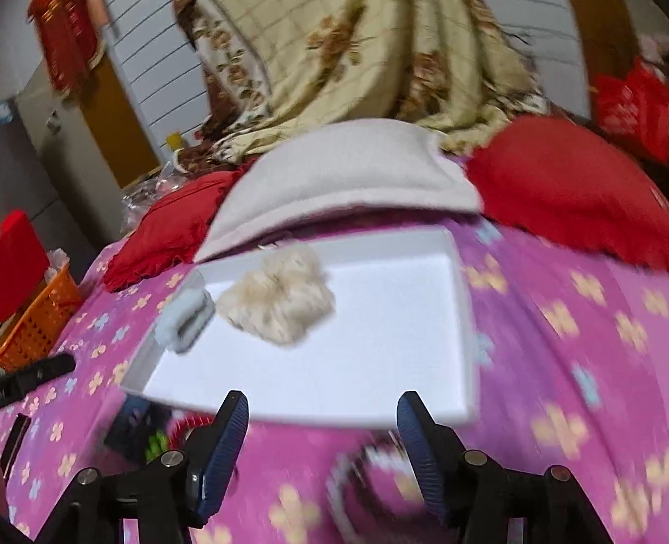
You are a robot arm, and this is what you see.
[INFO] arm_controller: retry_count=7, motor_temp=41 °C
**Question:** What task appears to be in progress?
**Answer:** Soft, scrunchie-like items appear to be being sorted into a white tray.

**Question:** what is distance of the white tray seen at (415, 315) to the camera
(Unit: m) Return JSON.
**Answer:** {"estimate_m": 0.266}

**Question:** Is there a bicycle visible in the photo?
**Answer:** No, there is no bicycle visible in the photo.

**Question:** Is the cream dotted scrunchie seen at (281, 298) at less than 0.6 m from the camera? Return JSON.
**Answer:** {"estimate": true}

**Question:** quick q: the surface at (166, 112) farther from cam than the pale blue fluffy scrunchie seen at (184, 318)? Return JSON.
**Answer:** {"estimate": true}

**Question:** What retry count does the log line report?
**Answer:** 7 retries

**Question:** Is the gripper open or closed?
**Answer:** The gripper is open.

